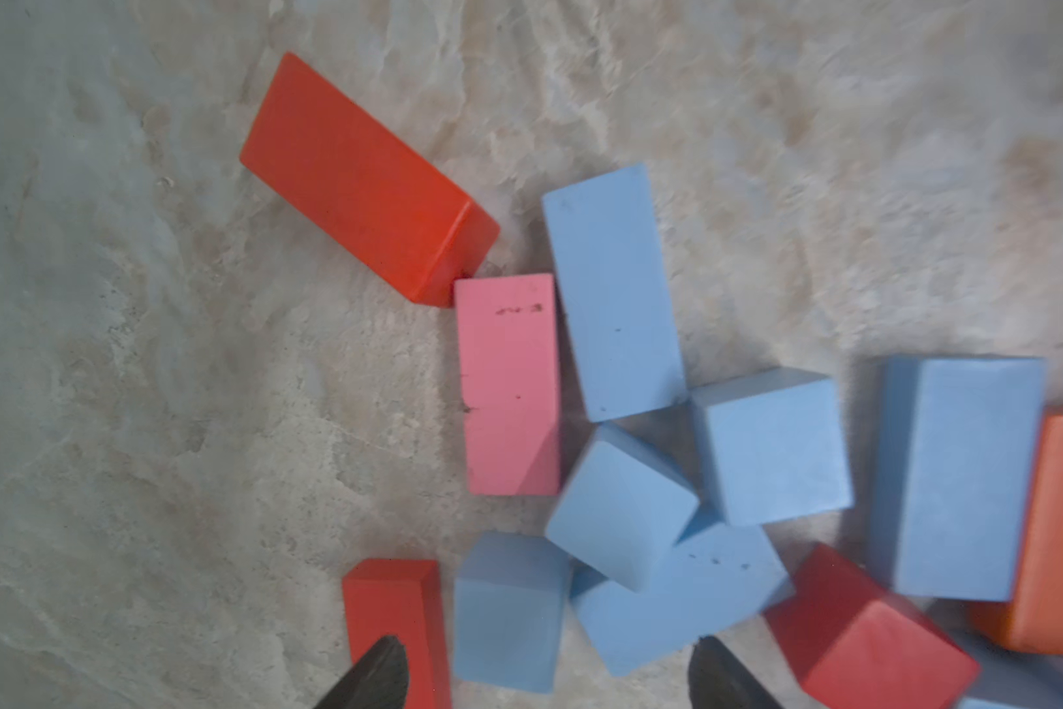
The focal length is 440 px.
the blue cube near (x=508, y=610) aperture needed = 3.0cm
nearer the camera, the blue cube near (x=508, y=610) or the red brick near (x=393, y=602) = the blue cube
